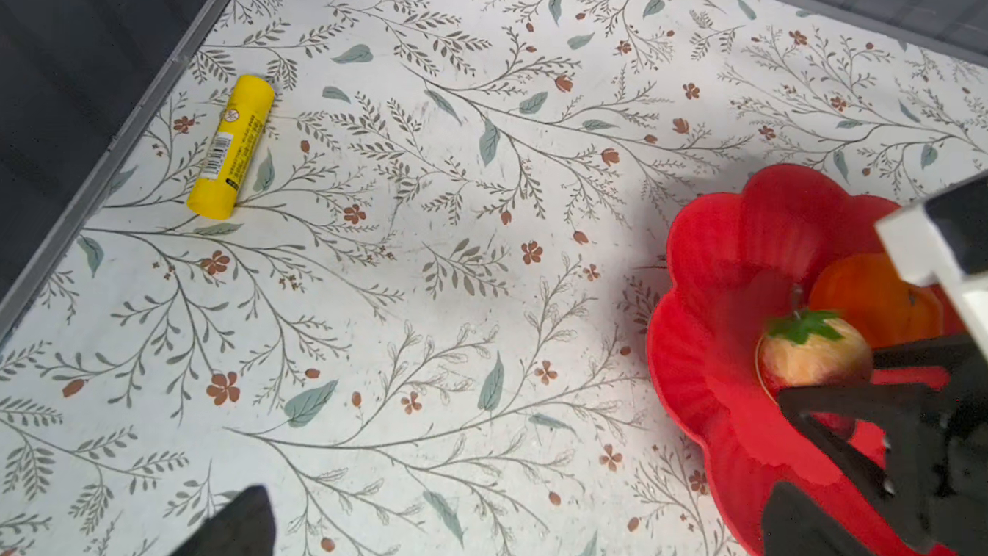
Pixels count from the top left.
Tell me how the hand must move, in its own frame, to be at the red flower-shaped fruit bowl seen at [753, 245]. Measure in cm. right 17.9, then down 8.6, then forward 25.8
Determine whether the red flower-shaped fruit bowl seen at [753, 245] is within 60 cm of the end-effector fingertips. Yes
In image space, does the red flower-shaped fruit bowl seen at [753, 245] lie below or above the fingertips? Above
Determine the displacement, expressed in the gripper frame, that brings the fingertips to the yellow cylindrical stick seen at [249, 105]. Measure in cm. left 18.0, then up 0.6, then forward 28.1
